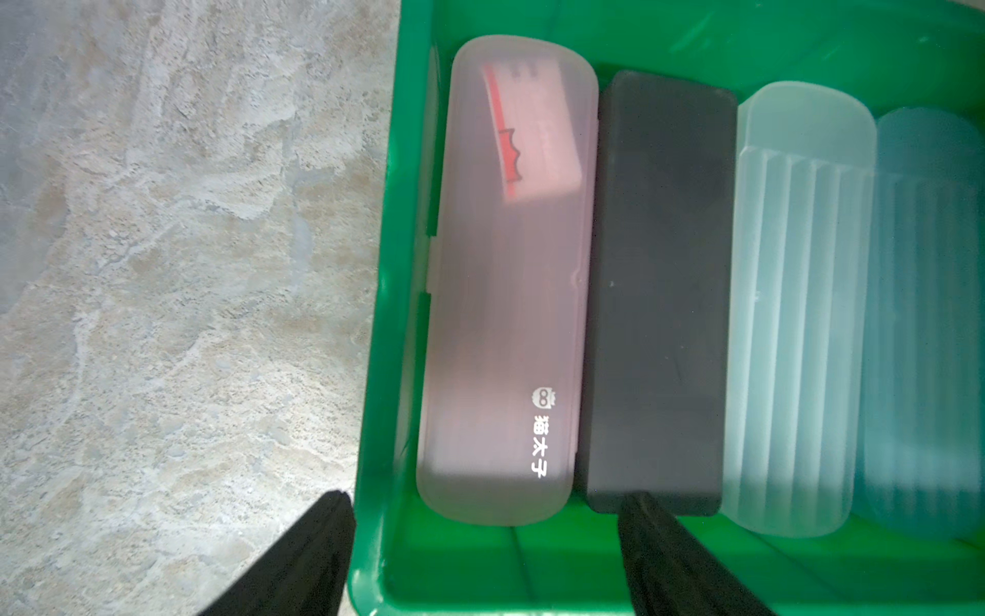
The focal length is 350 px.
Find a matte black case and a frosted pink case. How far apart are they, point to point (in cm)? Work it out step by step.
Matte black case: pixel (651, 437), depth ≈ 15.8 cm
Frosted pink case: pixel (508, 266), depth ≈ 16.0 cm
Gap in the image plane ≈ 9.9 cm
Depth gap = 16.0 - 15.8 = 0.2 cm
Total distance = √(gap in the image plane² + depth gap²) = √(9.9² + 0.2²) = 9.9 cm
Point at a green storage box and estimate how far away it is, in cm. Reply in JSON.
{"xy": [781, 37], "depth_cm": 15.3}
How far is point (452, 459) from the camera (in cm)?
15.3
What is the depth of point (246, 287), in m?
0.169
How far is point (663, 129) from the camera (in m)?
0.165
